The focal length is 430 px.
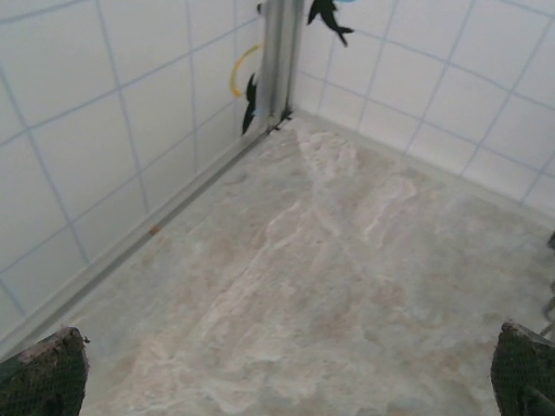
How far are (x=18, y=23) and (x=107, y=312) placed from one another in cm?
22.1

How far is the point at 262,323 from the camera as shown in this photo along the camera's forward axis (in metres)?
0.355

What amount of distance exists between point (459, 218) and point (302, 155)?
0.619 ft

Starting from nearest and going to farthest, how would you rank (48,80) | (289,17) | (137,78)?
(48,80)
(137,78)
(289,17)

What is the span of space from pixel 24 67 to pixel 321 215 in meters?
0.286

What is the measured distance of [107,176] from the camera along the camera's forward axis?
39.5 centimetres

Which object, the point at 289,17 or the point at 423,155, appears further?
the point at 423,155

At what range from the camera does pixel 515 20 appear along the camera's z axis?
0.394m

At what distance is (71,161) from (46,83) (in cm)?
7.1

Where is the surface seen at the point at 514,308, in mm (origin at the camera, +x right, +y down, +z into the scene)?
(216, 91, 382)

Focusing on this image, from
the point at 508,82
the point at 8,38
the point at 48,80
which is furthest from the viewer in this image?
the point at 508,82

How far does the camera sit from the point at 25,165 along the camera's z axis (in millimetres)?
315

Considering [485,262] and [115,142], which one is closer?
[115,142]

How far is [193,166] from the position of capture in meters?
0.516

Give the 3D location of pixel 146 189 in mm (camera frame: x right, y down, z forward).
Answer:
(-139, -20, 456)

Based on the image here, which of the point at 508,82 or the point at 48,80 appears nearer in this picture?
the point at 48,80

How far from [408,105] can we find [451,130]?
0.059 m

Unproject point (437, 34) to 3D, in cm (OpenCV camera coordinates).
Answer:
(16.9, -18.3, 44.0)

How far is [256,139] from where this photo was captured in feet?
1.814

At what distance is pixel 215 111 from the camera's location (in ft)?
1.644

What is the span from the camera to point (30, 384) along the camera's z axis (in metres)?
0.076

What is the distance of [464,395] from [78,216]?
357mm

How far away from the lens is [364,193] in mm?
470
